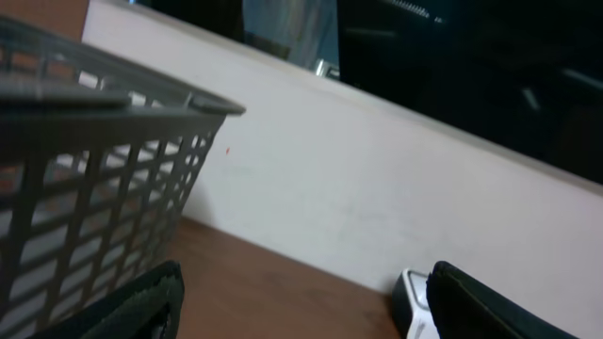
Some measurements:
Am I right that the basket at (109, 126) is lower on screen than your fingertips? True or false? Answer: False.
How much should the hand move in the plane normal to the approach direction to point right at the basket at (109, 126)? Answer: Go 9.6 cm left and 2.5 cm up.
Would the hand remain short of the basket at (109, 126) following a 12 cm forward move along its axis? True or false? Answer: false
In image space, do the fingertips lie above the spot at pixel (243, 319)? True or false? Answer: True.
